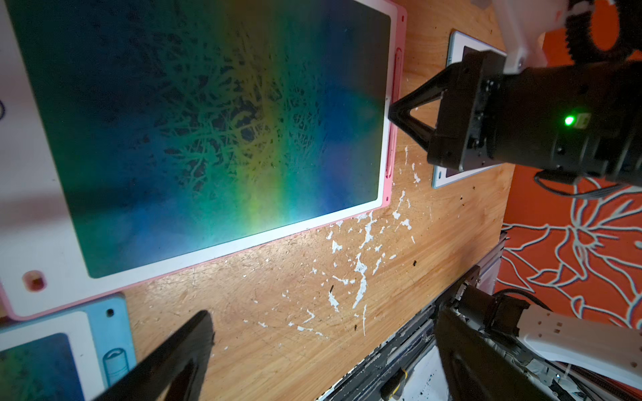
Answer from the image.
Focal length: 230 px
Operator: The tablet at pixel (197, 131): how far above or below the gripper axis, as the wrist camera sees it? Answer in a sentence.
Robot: The gripper's vertical error to the tablet at pixel (197, 131), expressed in its own frame, is 5.9 cm up.
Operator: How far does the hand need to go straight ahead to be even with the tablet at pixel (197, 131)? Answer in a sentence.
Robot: Along the tool axis, the tablet at pixel (197, 131) sits beyond the tool tip by 7.6 cm.
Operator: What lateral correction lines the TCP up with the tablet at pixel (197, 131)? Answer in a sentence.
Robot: The left-right offset of the tablet at pixel (197, 131) with respect to the end effector is 7.7 cm left.
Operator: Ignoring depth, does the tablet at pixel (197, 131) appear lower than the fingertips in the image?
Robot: No.
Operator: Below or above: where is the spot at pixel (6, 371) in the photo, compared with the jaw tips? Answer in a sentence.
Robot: In the photo, the spot at pixel (6, 371) is below the jaw tips.
